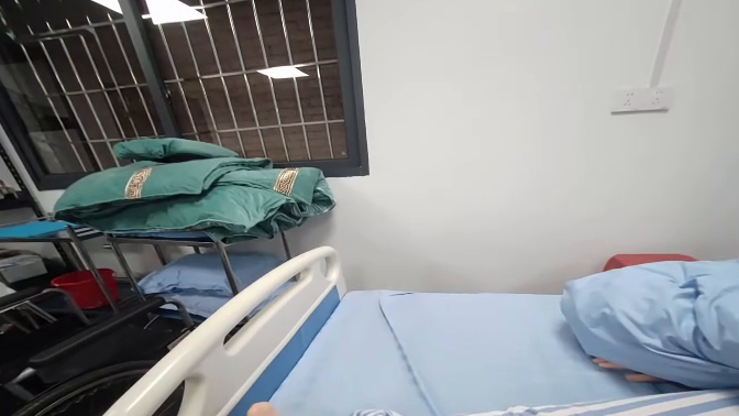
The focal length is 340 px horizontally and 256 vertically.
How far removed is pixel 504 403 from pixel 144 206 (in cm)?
136.7

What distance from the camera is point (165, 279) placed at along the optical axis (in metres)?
1.505

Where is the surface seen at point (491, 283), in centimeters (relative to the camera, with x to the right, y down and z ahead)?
(55.6, 44.9, 147.3)

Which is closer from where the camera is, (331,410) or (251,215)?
(331,410)

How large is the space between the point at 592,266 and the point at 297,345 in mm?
1225

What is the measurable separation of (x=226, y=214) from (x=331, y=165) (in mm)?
658

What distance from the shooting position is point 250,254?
5.549ft

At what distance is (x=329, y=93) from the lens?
2.214m

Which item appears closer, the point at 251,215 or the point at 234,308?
the point at 234,308

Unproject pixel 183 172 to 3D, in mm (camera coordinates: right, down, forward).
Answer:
(-610, -142, 1197)

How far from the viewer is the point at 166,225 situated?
4.069 feet

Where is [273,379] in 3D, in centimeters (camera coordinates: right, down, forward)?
(-19.6, 45.4, 61.5)

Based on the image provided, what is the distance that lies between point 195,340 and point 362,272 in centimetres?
120.0

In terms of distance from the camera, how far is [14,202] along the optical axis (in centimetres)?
200.3

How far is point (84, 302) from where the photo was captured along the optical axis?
154.7 centimetres

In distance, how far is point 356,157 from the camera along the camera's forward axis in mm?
1504

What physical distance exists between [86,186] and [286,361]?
1164 mm

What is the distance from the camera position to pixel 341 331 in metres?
0.838

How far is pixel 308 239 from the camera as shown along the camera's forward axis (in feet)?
5.277

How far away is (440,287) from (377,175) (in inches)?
29.85
